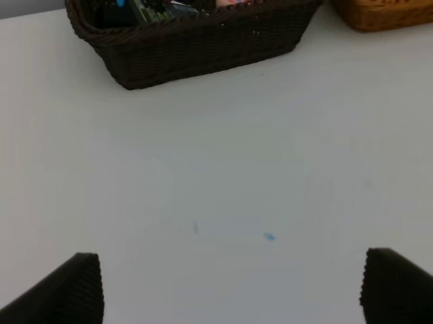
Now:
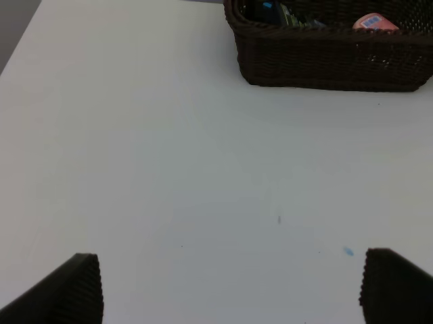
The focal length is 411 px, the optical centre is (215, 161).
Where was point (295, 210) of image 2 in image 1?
[210, 214]
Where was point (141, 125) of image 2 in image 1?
[21, 173]
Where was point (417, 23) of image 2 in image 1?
out of view
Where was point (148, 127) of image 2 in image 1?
[30, 172]
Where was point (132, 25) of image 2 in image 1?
out of view
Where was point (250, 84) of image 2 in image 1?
[129, 89]
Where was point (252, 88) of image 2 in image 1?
[132, 92]
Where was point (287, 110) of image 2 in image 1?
[175, 107]
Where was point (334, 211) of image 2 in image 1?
[248, 201]
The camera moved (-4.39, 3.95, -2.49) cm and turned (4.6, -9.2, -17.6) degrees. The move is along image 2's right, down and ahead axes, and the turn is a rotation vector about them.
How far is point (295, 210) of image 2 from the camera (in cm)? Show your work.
Match in image 1: (210, 214)
Lens distortion: small
Without the rotation = (210, 214) rotated by (-4.6, 9.2, 17.6) degrees = (254, 254)
Parallax in y = 254 - 210 = 44 px
Pixels from centre = 254 - 161 = 93 px
Depth = (focal length * move down - pixels from centre * move ahead) / parallax = (411 * 3.95 - 93 * (-2.49)) / 44 = (1623.45 - (-231.57)) / 44 = 1855.02 / 44 = 42.2 cm
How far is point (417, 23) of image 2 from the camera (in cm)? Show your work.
Match in image 1: out of view, so can't triangulate
Depth: about 58.9 cm
